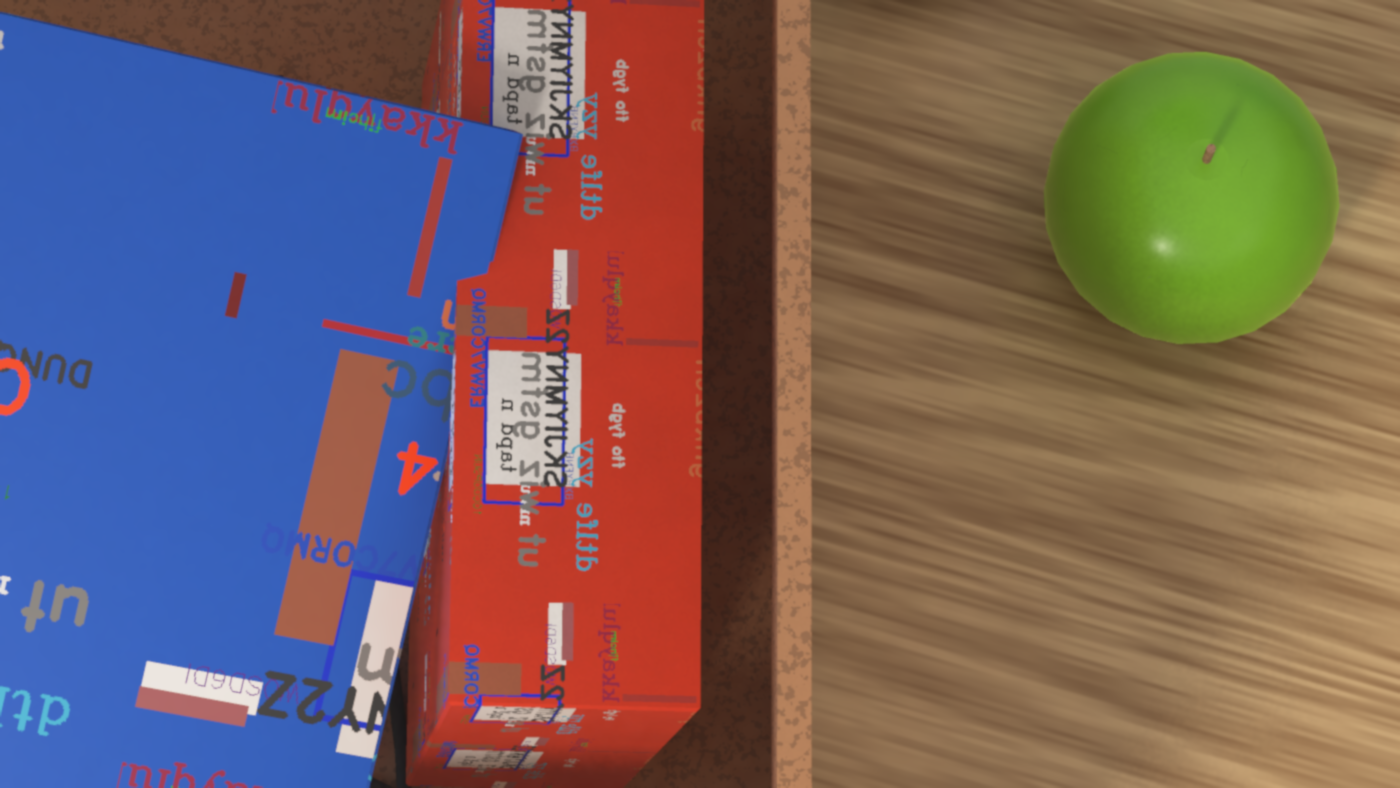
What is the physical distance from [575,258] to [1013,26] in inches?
9.12

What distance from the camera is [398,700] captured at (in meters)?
1.049

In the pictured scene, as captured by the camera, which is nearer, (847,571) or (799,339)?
(799,339)

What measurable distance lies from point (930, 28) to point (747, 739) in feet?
0.713

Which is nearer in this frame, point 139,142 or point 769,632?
point 139,142

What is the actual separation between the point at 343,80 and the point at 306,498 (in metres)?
0.218

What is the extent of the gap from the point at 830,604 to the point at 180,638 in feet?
0.730

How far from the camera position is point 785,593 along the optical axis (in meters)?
0.839

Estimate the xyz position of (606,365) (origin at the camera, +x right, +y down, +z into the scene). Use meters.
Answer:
(-0.023, -0.007, 0.913)

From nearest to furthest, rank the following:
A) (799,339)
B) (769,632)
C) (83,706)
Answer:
(799,339) < (83,706) < (769,632)

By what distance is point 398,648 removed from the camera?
92.3cm

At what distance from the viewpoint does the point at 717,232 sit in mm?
1084

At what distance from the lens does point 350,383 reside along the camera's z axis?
910 millimetres

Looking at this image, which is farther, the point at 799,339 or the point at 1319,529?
the point at 1319,529

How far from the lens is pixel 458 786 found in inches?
40.83

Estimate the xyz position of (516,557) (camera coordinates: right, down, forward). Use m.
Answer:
(-0.044, 0.039, 0.899)

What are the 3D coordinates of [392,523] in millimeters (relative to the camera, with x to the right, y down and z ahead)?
(-75, 32, 918)

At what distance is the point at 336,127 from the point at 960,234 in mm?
248

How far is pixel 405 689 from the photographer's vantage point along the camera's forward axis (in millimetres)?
1054

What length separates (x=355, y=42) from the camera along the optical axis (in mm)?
1098

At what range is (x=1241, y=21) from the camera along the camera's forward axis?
1099 mm

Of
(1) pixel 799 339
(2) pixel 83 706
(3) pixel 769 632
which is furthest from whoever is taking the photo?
(3) pixel 769 632

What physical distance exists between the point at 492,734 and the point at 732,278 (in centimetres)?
19.6
